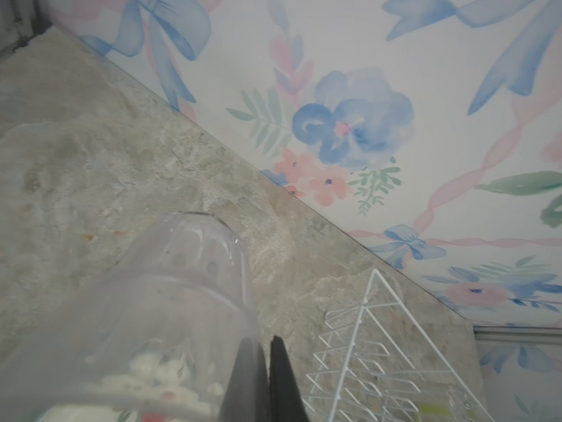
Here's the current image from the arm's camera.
depth reading for the spot at pixel column 86, row 172:
9.5in
the spot at pixel column 371, row 82 depth value:
11.2in
proximity winner the spot at pixel column 429, row 256 vs the spot at pixel column 420, row 174:
The spot at pixel column 420, row 174
the spot at pixel column 99, row 269 depth from viewpoint:
8.7in
foreground pick, the spot at pixel column 508, row 368 vs the spot at pixel column 260, row 115:
The spot at pixel column 260, row 115
